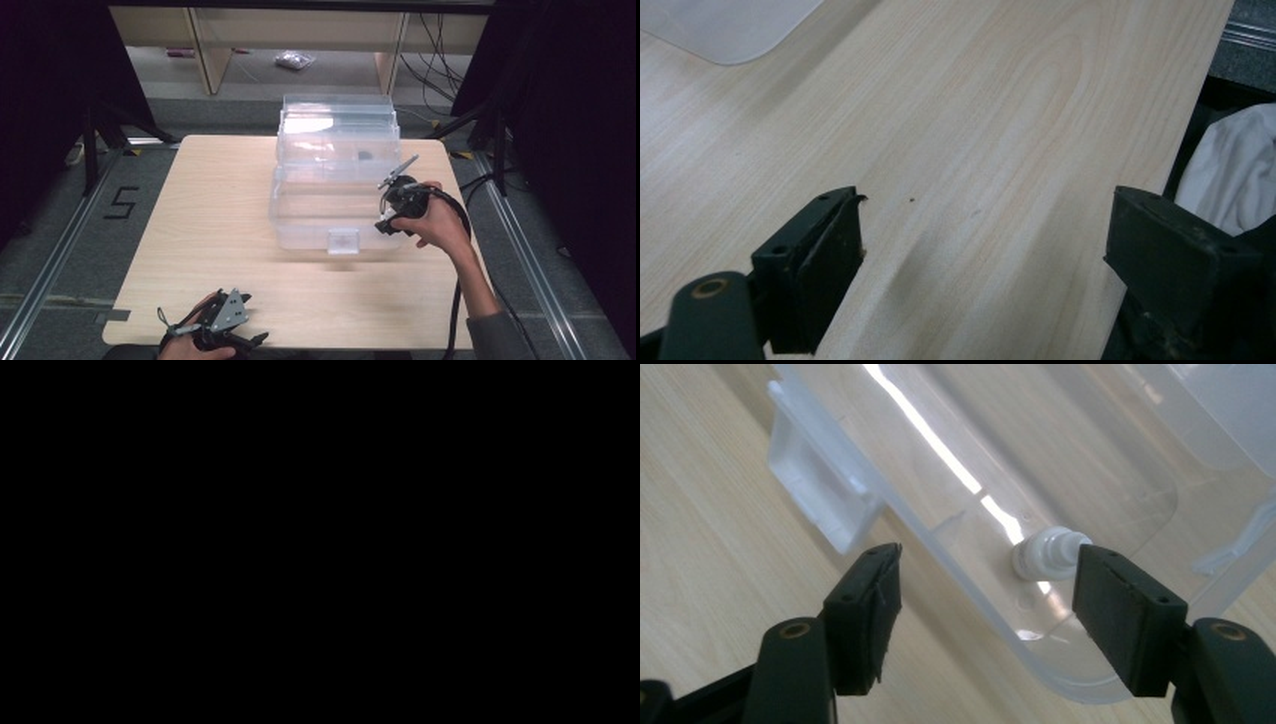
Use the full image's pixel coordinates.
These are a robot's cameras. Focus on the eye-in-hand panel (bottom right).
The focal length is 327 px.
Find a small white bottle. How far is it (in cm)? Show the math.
Location: (1048, 552)
Edges: (1052, 528), (1052, 580)
Size in pixels = 580 - 528 = 52 px
Physical size: about 3.0 cm
Distance = focal length * physical size / size in pixels = 327 * 3.0 / 52 = 18.9 cm
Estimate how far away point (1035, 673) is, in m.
0.222
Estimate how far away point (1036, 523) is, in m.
0.235
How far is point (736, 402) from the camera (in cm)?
23.3
